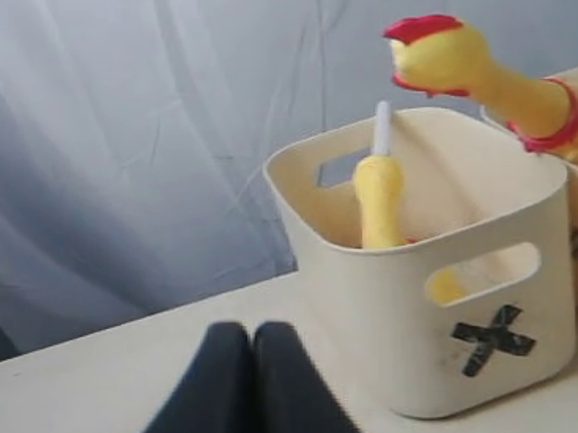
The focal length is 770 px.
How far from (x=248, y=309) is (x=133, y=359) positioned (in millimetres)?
117

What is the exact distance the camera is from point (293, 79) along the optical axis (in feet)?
2.82

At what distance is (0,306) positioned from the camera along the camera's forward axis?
1.03 meters

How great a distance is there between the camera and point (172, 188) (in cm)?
89.7

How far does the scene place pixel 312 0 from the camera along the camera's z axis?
82.9cm

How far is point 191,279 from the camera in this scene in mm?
958

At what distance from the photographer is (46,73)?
820 mm

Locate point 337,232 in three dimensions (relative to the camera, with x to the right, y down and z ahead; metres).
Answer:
(0.046, 0.015, 0.734)

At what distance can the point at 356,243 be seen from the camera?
74.2 cm

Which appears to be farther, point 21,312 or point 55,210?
point 21,312

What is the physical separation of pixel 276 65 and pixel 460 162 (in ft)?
0.85

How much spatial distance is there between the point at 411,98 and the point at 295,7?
17.6 cm

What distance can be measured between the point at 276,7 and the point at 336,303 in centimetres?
38.9

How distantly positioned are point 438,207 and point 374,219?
140mm

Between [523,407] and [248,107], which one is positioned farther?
[248,107]

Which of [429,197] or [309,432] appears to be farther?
[429,197]

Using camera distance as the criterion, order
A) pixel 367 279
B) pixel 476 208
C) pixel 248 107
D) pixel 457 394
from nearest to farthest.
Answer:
pixel 367 279, pixel 457 394, pixel 476 208, pixel 248 107

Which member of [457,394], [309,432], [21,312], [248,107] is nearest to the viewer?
[309,432]

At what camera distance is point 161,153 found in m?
0.88

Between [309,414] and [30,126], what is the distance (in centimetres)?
82.1

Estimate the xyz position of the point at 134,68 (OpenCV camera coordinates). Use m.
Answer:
(-0.167, -0.161, 0.825)

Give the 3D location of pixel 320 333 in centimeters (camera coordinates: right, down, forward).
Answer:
(2.7, 10.1, 68.2)

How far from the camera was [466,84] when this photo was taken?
492 mm
